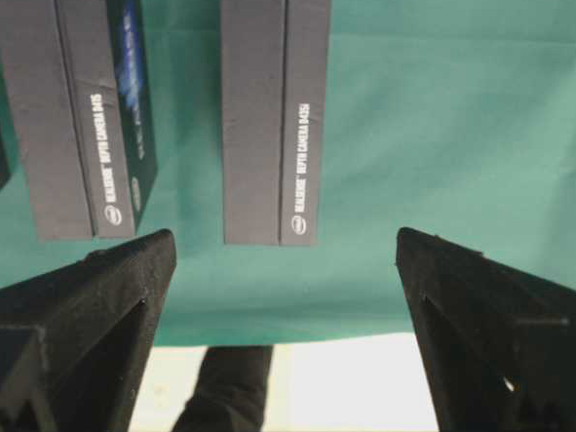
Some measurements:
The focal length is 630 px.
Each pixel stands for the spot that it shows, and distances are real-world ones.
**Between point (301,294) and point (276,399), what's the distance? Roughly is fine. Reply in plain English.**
~116 cm

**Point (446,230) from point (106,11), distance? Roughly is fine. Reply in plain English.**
roughly 27 cm

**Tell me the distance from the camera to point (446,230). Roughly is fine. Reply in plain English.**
I'd estimate 45 cm.

